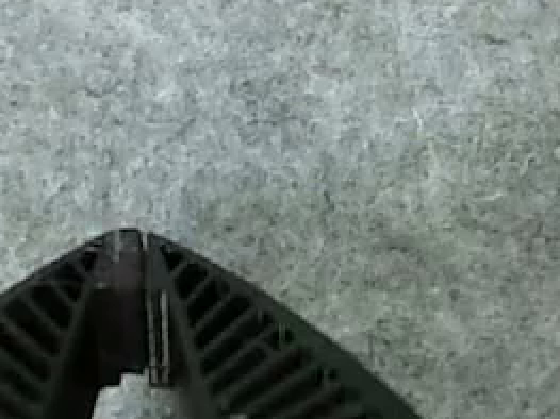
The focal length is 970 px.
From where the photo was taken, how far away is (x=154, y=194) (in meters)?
0.136

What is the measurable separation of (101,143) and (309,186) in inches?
1.19

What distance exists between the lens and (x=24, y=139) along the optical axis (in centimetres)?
13.6

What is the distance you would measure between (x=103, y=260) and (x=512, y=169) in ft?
0.189

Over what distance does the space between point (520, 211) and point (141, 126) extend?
54 mm

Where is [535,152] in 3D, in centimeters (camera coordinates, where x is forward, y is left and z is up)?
(13.7, -3.5, 0.8)

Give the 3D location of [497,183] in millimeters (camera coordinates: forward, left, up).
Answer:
(137, -30, 4)

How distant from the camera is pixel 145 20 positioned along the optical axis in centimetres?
13.6

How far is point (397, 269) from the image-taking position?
13.7 centimetres

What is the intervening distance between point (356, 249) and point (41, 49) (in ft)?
0.174

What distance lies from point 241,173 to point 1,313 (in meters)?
0.042

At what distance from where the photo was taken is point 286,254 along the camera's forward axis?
137mm

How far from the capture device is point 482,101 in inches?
5.40

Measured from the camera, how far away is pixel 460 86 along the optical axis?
5.40 inches

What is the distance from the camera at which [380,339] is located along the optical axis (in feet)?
0.451

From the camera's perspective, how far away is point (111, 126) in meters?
0.136

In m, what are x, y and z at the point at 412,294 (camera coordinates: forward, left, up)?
(0.137, -0.018, -0.011)
